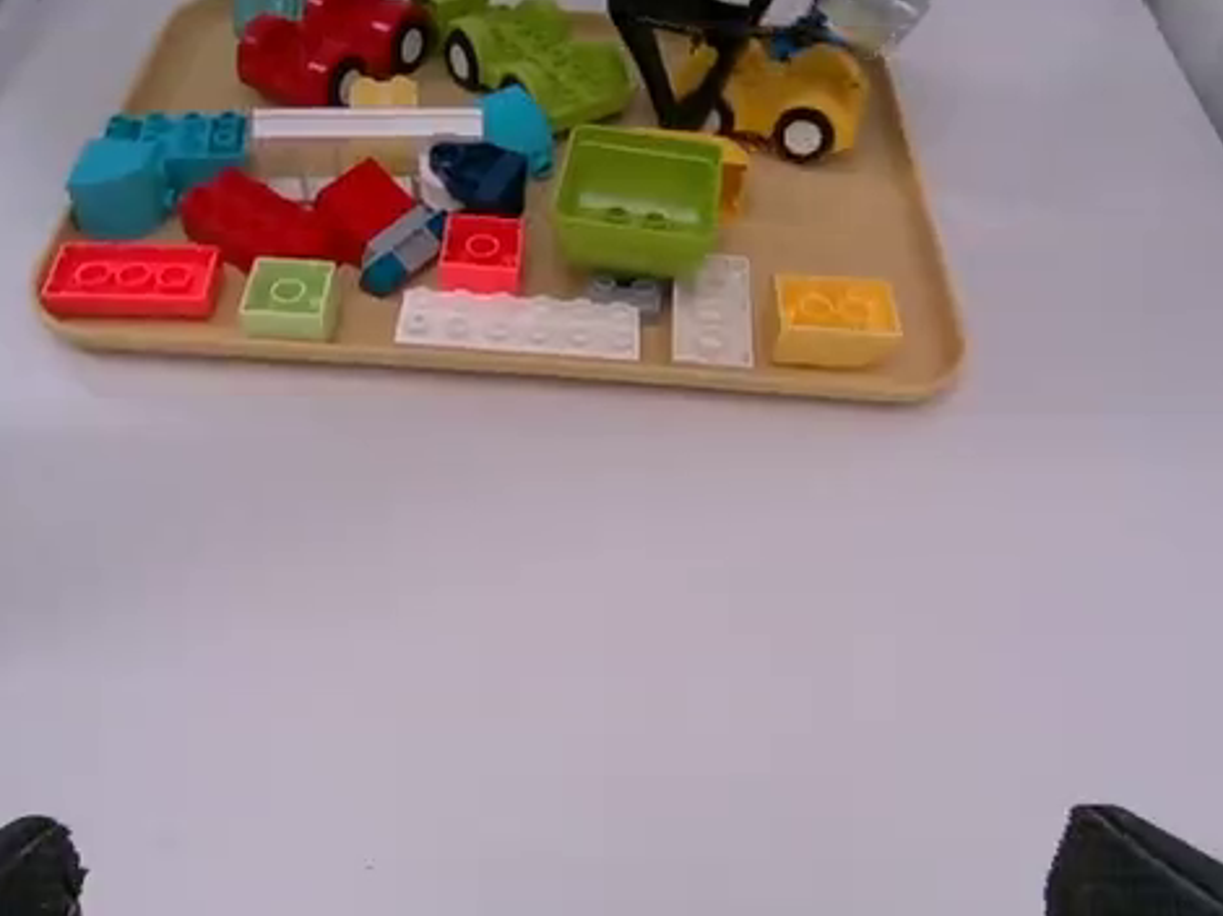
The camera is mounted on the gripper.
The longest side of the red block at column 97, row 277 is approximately 0.069 m.
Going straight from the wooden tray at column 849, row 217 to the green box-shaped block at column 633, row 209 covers 0.112 m.
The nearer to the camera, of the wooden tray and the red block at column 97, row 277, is the red block.
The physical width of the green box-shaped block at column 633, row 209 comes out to 0.066 m.
